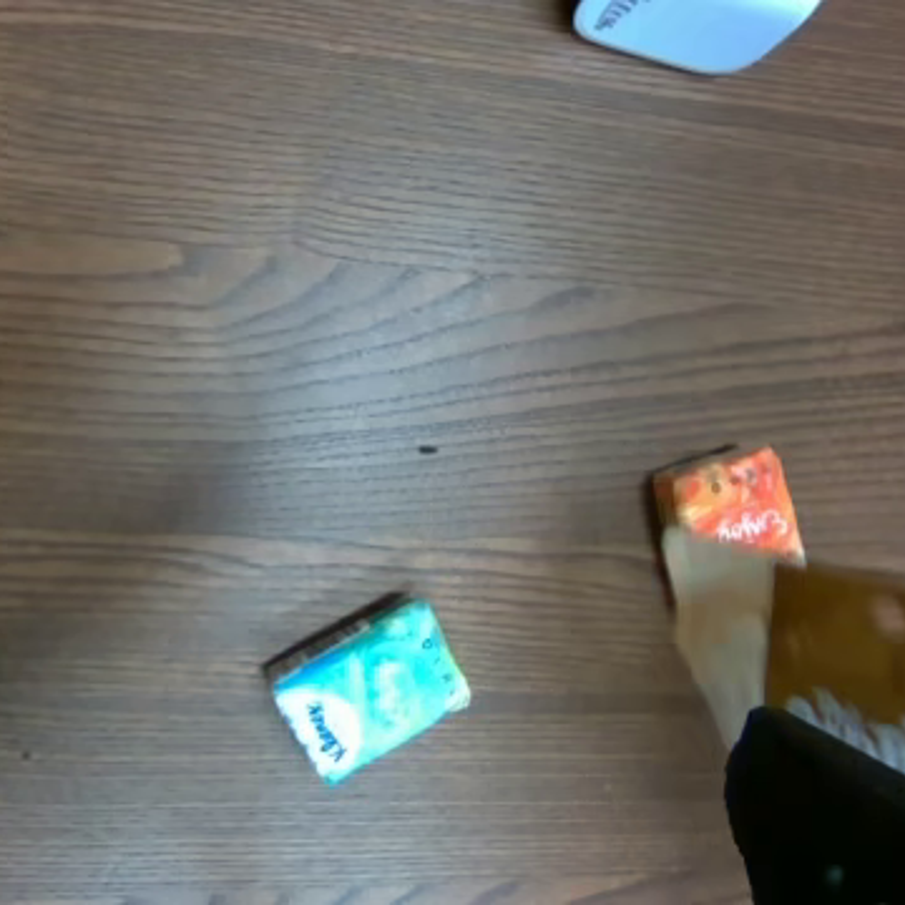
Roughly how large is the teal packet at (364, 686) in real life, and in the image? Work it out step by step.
True size ≈ 7.2 cm
Edges: (293, 729), (442, 641)
Size in pixels = √((442 − 293)² + (729 − 641)²) = 173 px
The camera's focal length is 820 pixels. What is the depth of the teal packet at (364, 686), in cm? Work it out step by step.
Distance = focal length × true size / size in pixels = 820 × 7.2 / 173 = 34.1 cm
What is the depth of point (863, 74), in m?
0.398
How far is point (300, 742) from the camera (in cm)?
34.0
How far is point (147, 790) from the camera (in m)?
0.357
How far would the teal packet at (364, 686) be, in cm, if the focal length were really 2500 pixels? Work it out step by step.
Distance = focal length × true size / size in pixels = 2500 × 7.2 / 173 = 104.0 cm
